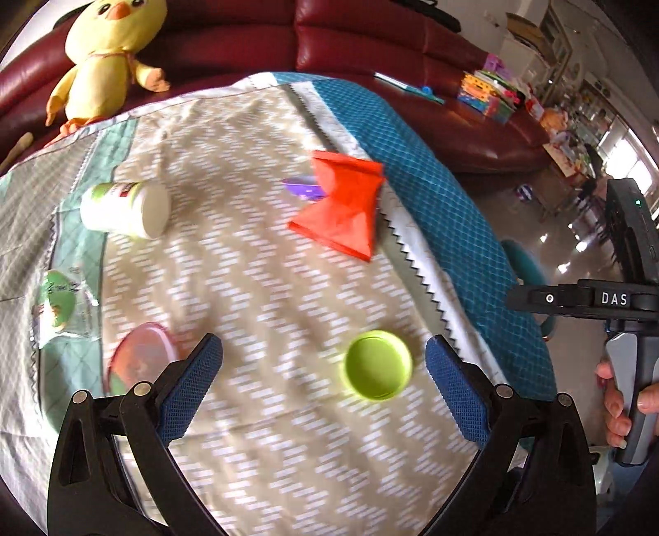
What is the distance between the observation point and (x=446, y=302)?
218 mm

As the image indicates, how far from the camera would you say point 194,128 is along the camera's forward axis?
27.9 centimetres

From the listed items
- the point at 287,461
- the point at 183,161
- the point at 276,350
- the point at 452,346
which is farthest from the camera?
the point at 183,161

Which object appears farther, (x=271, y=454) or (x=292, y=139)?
(x=292, y=139)

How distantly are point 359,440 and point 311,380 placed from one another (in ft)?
0.20

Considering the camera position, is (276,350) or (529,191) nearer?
(276,350)

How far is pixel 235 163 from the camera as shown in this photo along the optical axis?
272 millimetres

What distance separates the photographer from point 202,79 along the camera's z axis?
22.13 inches

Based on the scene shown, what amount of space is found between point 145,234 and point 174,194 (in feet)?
0.25

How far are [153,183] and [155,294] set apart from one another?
96 millimetres

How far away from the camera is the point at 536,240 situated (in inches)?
49.59

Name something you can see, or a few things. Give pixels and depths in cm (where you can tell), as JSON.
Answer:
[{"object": "pink lid", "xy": [142, 356], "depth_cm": 14.7}, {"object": "small purple scrap", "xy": [304, 187], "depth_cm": 24.0}, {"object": "yellow plush chick", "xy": [104, 52]}, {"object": "dark red leather sofa", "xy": [371, 46]}, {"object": "green label", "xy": [57, 303]}, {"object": "orange-red paper wrapper", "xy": [342, 204], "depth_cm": 20.7}]

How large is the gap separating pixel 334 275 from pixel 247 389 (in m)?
0.12

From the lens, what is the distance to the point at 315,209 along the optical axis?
21.6 cm

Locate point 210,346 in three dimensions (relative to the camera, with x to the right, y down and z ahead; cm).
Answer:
(-4.6, 3.3, 9.4)

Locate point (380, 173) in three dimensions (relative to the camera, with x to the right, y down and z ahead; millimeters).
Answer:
(53, -86, 217)

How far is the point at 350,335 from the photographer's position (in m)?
0.20

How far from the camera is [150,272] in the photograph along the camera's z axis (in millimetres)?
185
